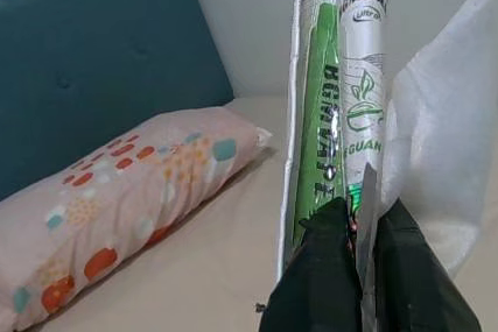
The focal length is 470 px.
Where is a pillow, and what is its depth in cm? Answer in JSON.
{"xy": [65, 231], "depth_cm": 76.3}
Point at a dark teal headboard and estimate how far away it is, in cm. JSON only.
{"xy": [29, 85], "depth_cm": 101.4}
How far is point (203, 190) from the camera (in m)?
0.88
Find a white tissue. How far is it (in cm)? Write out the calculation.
Position in the image: (443, 99)
Edges: (387, 121), (492, 133)
Apparent size = √((492 - 387)² + (133 - 121)²) = 106 px
Actual size ≈ 2.2 cm
Distance = focal length × actual size / apparent size = 470 × 2.2 / 106 = 9.8 cm
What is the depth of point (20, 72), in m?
1.00
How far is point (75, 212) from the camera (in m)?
0.78
